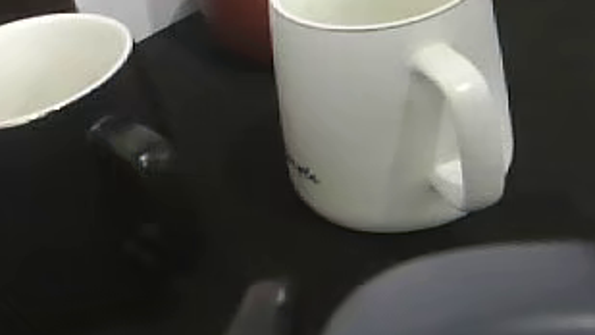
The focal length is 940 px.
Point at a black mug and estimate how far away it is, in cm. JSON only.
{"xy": [62, 199], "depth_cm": 31.7}
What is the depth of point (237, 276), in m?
0.34
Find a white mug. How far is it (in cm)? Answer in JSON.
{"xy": [349, 74], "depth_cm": 32.8}
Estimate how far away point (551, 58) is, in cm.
44.2
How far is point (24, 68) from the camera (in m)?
0.37
